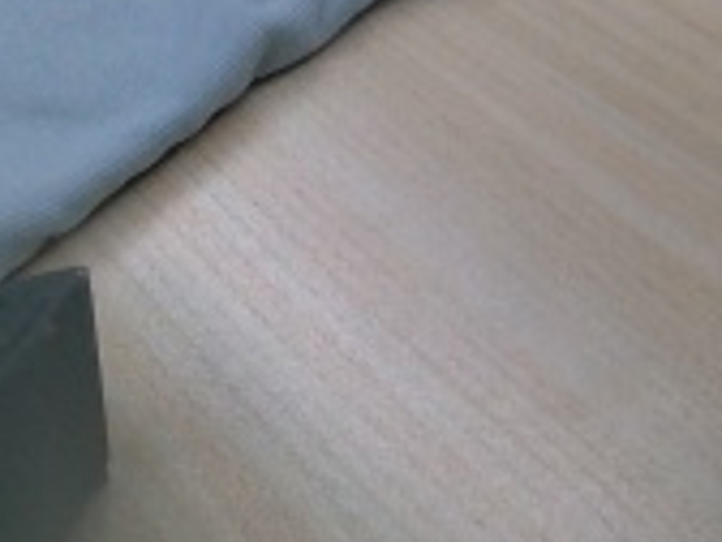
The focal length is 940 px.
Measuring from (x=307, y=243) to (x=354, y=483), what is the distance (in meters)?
0.03

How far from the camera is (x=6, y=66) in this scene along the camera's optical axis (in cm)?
12.9

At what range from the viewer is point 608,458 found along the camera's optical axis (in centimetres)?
10.2

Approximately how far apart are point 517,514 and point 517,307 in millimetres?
24

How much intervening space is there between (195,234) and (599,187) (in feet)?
0.17

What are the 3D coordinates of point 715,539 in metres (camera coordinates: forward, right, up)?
(0.097, 0.037, -0.028)

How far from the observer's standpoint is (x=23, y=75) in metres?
0.13

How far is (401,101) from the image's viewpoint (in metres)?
0.13

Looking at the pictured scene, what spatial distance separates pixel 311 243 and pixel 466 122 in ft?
0.09

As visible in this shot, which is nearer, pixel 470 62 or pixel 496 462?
pixel 496 462

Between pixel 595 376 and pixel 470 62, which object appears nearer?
pixel 595 376

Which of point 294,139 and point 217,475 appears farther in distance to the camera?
point 294,139

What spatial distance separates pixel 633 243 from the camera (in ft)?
0.37

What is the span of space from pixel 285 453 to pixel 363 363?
1.4cm

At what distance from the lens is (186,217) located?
0.12 metres

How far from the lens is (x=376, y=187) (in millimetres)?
119

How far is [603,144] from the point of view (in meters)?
0.12

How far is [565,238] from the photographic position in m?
0.12

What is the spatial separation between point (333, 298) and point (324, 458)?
19 millimetres

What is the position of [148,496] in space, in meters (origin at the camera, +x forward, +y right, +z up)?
(0.102, -0.023, -0.024)

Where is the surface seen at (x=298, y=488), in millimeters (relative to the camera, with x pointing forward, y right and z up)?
(102, -7, -23)
